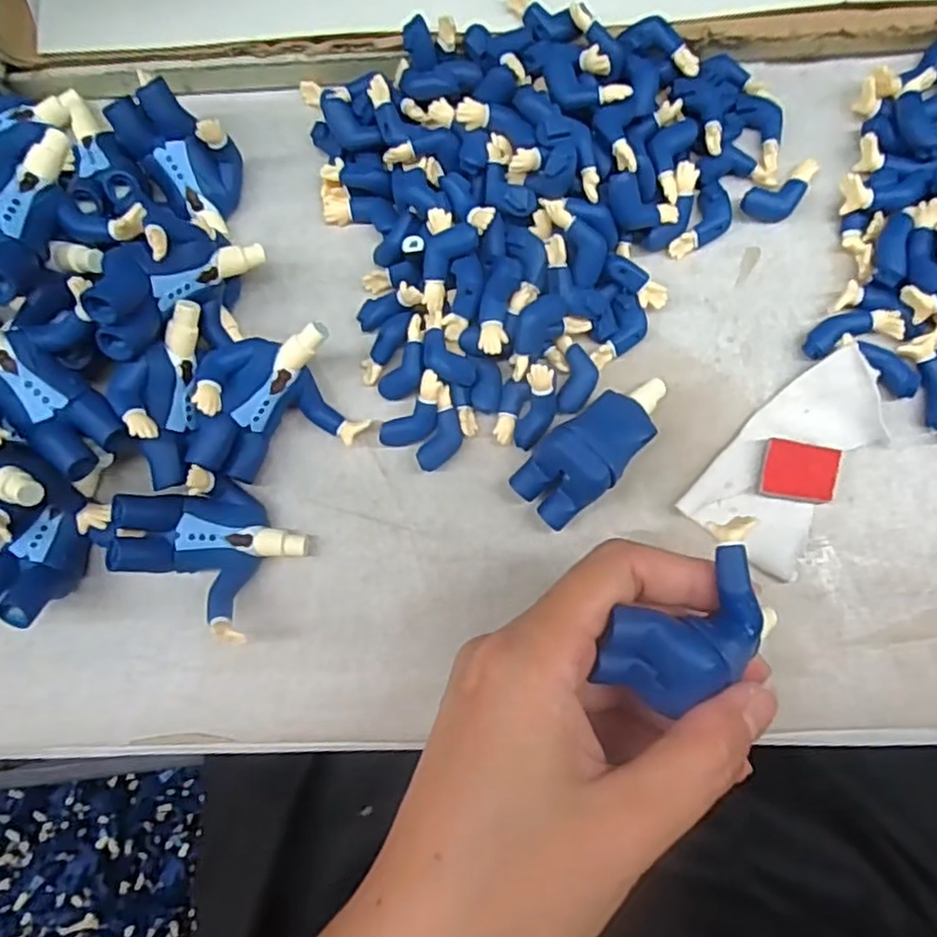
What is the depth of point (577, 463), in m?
0.204
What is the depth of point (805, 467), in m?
0.214
